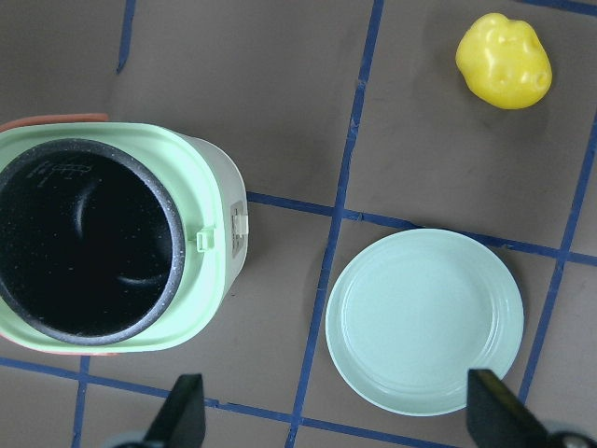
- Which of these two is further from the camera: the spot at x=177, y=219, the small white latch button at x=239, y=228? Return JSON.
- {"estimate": "small white latch button at x=239, y=228"}
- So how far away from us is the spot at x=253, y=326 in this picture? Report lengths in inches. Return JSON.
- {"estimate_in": 18.7}
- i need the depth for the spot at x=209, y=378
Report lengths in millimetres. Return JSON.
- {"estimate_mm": 486}
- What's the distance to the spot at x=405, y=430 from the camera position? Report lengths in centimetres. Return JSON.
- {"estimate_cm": 48.5}
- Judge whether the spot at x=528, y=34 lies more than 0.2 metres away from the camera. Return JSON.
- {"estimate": true}
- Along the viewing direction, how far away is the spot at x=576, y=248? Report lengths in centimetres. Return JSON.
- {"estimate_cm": 44.9}
